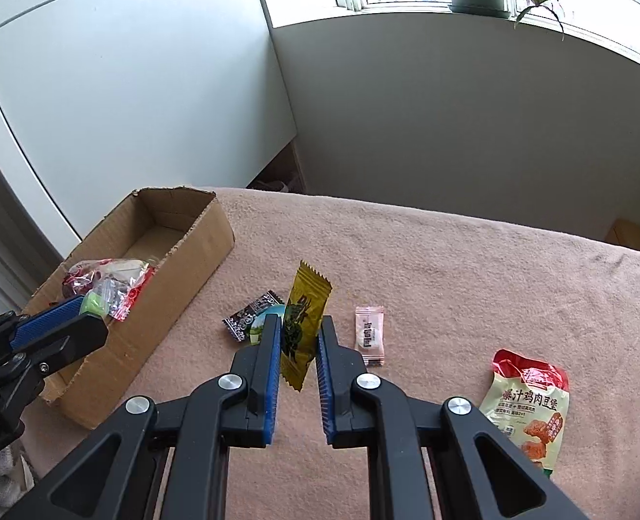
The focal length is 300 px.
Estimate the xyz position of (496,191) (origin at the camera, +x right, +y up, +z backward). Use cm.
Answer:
(46.1, 17.0, -66.5)

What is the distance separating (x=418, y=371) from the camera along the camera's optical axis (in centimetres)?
19.3

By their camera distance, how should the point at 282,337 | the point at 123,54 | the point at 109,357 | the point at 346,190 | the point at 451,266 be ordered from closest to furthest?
the point at 282,337
the point at 109,357
the point at 451,266
the point at 123,54
the point at 346,190

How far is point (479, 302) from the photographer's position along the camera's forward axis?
217 mm

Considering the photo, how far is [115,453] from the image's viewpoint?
5.0 centimetres

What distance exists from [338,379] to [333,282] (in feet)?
0.580

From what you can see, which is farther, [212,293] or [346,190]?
[346,190]

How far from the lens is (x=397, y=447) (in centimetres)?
5.7

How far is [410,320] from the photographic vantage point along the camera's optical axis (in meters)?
0.221

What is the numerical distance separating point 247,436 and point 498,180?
30.78 inches

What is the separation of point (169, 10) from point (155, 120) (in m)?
0.213

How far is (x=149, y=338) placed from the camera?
22.6 cm

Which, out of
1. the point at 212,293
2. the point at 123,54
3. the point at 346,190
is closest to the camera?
the point at 212,293

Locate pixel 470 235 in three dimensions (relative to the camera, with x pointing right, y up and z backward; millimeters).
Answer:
(147, 22, -265)

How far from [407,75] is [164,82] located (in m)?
0.500

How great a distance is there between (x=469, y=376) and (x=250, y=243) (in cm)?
24.4

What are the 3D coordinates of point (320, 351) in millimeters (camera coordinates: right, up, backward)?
(1, -31, -97)

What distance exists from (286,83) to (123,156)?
49.2 centimetres

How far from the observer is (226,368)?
0.716 ft

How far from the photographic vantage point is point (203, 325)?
249mm

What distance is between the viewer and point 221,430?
63 mm

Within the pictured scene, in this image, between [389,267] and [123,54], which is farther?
[123,54]
